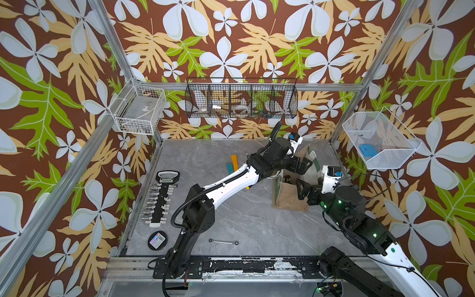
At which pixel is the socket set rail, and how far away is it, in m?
(153, 214), 0.896 m
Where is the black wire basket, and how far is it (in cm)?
(256, 97), 97.9 cm
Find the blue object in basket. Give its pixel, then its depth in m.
(368, 150), 0.818 m
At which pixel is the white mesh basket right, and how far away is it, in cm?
(382, 141), 83.3 cm
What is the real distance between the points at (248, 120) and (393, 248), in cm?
88.9
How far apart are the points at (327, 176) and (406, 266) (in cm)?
26.9
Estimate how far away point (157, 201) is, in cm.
92.9
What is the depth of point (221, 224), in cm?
88.1
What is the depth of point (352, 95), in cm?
100.7
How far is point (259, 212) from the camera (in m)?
0.919
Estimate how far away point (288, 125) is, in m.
1.181
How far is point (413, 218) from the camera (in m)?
0.682
